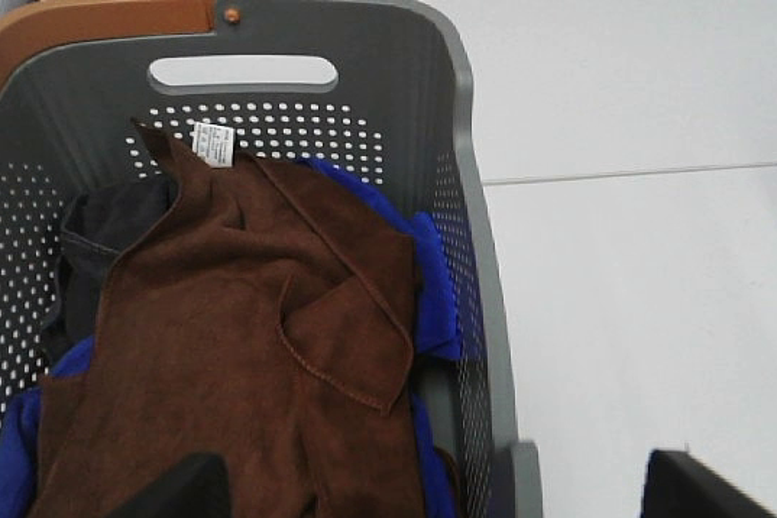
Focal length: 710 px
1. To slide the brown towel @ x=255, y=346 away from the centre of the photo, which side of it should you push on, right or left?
Right.
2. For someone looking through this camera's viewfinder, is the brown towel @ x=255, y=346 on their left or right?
Left.
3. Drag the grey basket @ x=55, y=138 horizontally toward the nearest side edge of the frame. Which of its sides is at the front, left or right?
Left.
